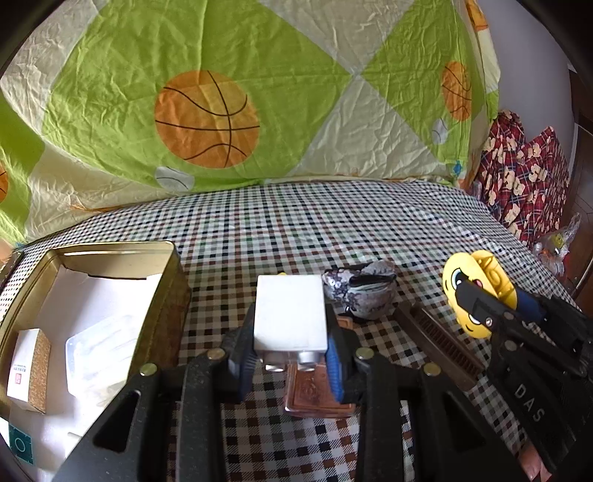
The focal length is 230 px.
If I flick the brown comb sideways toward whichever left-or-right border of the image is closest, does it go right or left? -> Right
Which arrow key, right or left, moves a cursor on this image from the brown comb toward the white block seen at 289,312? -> Left
